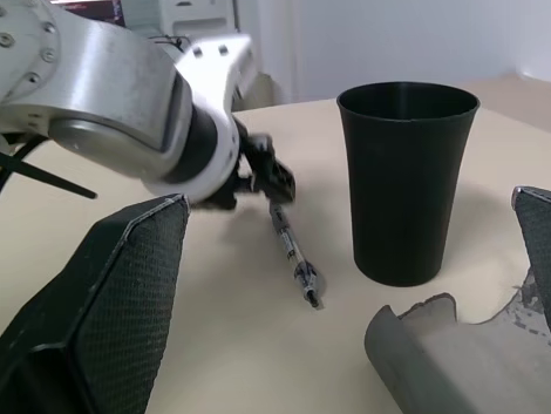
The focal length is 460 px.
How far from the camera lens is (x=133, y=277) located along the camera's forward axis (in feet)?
0.240

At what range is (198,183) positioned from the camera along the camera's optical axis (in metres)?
0.261

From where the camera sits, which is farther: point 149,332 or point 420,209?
point 420,209

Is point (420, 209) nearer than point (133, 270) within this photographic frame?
No

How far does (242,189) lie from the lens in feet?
1.046

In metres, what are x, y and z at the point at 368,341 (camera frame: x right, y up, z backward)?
(0.046, -0.065, -0.227)

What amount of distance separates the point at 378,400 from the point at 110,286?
188 mm

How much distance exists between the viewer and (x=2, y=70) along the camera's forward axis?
0.174 metres

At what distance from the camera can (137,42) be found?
7.87 inches

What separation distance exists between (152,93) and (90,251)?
0.478 feet

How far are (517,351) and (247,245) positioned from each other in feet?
0.614

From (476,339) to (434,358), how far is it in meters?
0.028

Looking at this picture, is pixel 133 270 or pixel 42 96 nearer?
pixel 133 270

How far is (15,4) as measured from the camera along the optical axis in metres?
0.176

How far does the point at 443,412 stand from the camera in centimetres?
18.3

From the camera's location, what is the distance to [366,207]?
0.271 m

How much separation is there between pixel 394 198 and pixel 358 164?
0.028m

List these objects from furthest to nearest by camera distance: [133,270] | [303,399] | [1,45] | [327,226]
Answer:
[327,226]
[303,399]
[1,45]
[133,270]

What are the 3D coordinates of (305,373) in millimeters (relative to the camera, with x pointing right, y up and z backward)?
(15, -84, -239)

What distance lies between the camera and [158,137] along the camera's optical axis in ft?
0.679

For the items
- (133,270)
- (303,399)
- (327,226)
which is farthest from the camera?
(327,226)

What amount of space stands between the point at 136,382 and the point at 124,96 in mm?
146

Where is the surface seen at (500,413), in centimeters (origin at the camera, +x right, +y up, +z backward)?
(10.1, -9.3, -20.6)
